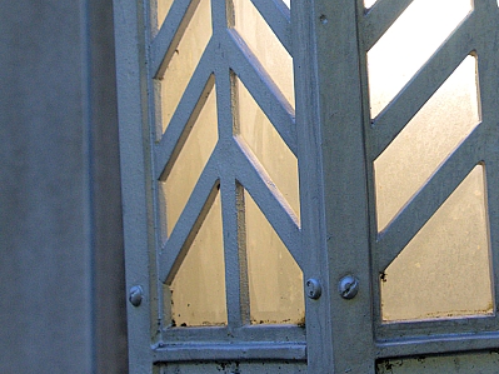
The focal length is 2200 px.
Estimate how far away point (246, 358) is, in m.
0.88
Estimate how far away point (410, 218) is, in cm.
86.2
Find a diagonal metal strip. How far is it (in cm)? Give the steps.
Pixel: (429, 198)
Edge pixels: (377, 263), (483, 130)
Size in pixels = sqrt((483 - 377)^2 + (263 - 130)^2) = 170 px
Actual size ≈ 6.7 cm
Distance = focal length * actual size / size in pixels = 2200 * 6.7 / 170 = 86.7 cm
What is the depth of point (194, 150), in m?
0.94
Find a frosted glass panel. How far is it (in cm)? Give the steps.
Pixel: (427, 141)
Edge pixels: (378, 230), (477, 68)
Size in pixels = sqrt((477 - 378)^2 + (230 - 68)^2) = 190 px
Actual size ≈ 7.6 cm
Distance = focal length * actual size / size in pixels = 2200 * 7.6 / 190 = 88.0 cm
